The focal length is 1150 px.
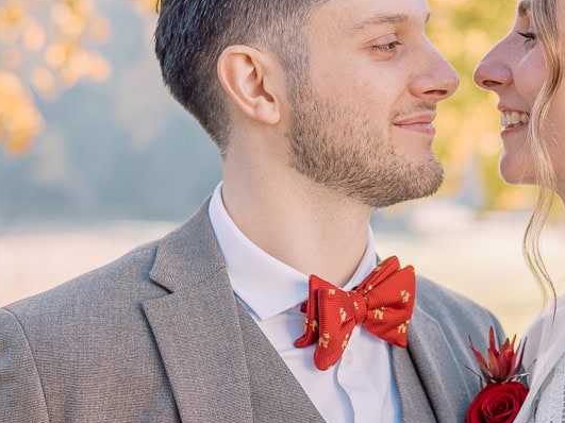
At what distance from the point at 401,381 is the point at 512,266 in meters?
26.7

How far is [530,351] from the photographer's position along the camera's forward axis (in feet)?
9.29

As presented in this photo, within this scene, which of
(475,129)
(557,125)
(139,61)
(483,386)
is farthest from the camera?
(139,61)

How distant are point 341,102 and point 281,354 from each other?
0.57 metres

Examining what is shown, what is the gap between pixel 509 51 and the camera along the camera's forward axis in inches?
98.1

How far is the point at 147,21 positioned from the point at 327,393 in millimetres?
57800

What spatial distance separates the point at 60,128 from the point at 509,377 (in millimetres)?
56578

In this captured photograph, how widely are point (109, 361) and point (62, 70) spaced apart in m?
6.97

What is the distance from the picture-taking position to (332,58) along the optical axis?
2.58 meters

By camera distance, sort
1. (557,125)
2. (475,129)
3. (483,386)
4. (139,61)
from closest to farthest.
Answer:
(557,125) → (483,386) → (475,129) → (139,61)

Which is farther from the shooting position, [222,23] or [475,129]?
[475,129]

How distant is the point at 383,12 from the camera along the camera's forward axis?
259 cm

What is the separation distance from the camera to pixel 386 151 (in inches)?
99.6

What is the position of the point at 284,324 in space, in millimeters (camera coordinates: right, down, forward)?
(5, 245, 2481)

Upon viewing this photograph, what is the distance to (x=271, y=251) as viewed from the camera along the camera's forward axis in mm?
2551

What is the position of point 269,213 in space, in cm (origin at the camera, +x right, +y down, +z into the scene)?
(-3, 0, 256)

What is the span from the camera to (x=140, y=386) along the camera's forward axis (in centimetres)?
223

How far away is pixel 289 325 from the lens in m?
2.49

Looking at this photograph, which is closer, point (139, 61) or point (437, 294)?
point (437, 294)

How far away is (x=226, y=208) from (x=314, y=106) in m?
0.31

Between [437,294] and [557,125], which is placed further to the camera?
[437,294]

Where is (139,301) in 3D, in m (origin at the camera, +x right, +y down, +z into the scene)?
(-0.29, 0.18, 2.36)

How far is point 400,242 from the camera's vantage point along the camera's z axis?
36.4m
